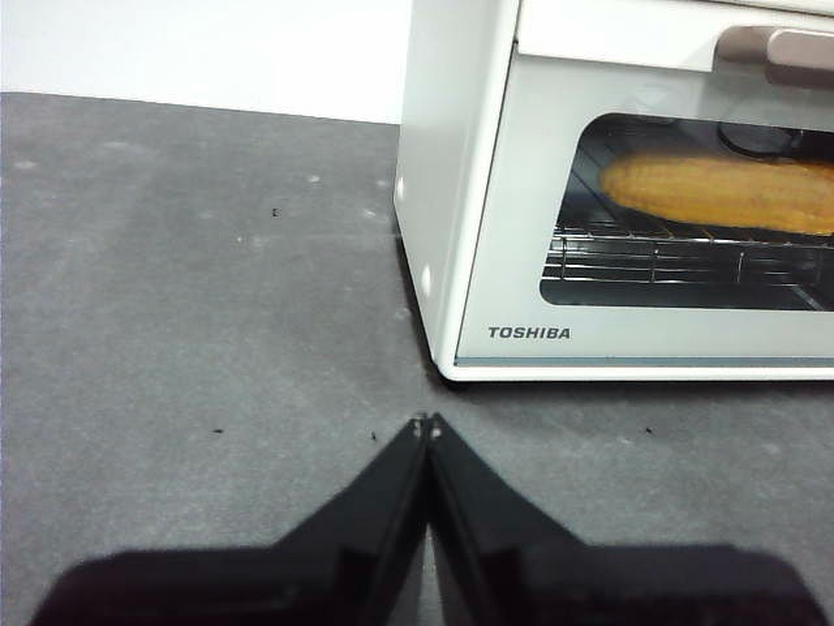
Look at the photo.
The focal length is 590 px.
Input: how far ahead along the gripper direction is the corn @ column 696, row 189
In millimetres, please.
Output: 152 mm
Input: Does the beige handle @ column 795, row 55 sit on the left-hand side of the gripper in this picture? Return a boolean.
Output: false
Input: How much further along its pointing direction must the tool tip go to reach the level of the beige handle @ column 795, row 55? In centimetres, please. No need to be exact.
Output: 10 cm
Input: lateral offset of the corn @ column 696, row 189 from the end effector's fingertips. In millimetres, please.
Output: 114 mm right
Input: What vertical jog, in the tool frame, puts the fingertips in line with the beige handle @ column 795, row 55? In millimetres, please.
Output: 82 mm up
